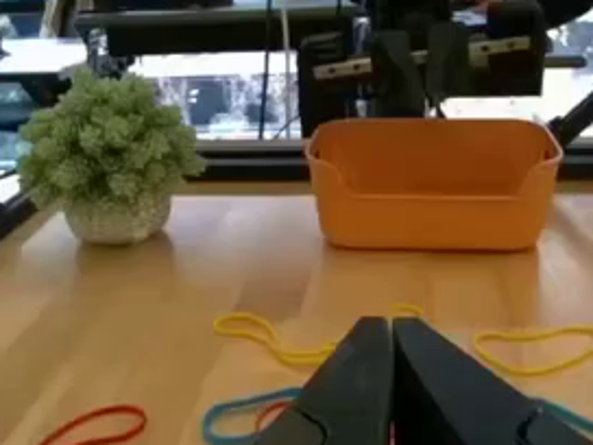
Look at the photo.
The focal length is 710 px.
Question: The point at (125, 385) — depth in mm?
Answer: 417 mm

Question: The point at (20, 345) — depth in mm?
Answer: 466 mm

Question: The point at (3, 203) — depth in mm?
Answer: 656 mm

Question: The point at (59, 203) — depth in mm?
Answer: 566 mm

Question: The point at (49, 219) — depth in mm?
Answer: 683 mm

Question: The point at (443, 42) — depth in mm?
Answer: 527 mm

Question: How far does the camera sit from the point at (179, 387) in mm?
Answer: 415 mm

